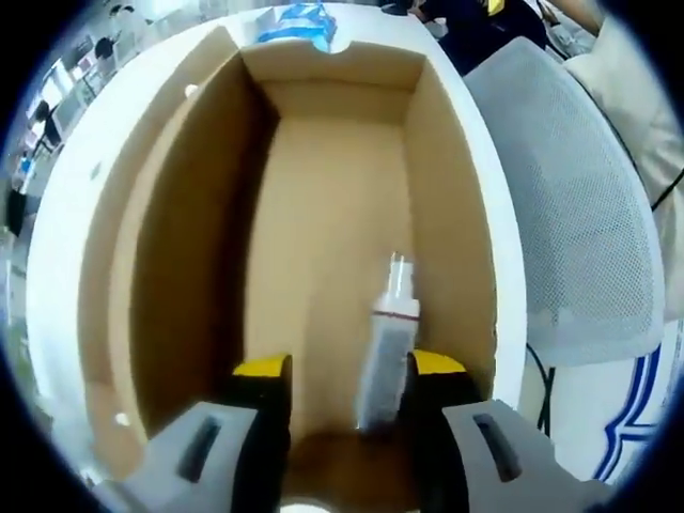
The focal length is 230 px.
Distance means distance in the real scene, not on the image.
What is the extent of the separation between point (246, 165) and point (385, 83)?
0.138 meters

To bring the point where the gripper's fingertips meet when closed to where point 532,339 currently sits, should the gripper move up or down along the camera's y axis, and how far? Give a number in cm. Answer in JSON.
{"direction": "down", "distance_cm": 3.9}

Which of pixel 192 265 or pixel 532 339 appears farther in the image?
pixel 532 339

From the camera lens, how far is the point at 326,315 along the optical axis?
0.494 feet

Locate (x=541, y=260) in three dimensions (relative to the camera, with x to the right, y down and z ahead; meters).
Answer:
(0.211, 0.006, 0.183)

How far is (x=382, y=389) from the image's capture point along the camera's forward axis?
12.1cm

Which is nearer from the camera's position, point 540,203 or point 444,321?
point 444,321

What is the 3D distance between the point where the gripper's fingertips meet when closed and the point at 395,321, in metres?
0.032

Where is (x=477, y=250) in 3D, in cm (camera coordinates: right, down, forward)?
(5.7, -0.2, 8.9)

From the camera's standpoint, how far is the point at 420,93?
143 mm

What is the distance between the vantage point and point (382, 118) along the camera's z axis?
0.194 meters

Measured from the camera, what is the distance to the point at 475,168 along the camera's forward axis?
0.089 metres

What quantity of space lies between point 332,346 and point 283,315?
0.040 meters

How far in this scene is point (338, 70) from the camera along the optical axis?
0.140 meters

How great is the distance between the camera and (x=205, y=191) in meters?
0.118

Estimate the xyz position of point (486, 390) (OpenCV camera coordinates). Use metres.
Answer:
(0.055, 0.055, 0.066)

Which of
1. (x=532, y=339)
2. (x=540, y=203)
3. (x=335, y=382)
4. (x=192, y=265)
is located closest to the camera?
(x=192, y=265)

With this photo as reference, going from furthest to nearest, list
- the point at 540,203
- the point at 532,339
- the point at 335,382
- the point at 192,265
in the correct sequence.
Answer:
the point at 540,203
the point at 532,339
the point at 335,382
the point at 192,265

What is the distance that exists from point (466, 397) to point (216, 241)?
0.164 m

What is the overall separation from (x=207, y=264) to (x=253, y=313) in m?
0.048

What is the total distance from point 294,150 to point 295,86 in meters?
0.062

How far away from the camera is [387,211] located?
175mm

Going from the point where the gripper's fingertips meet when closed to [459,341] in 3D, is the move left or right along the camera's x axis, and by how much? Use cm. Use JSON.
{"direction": "right", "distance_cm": 5.6}

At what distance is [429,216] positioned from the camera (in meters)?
0.143

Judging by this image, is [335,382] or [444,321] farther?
[335,382]

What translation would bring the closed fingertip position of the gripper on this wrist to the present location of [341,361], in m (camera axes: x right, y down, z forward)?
(-0.003, 0.023, 0.019)

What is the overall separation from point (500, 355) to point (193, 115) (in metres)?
0.293
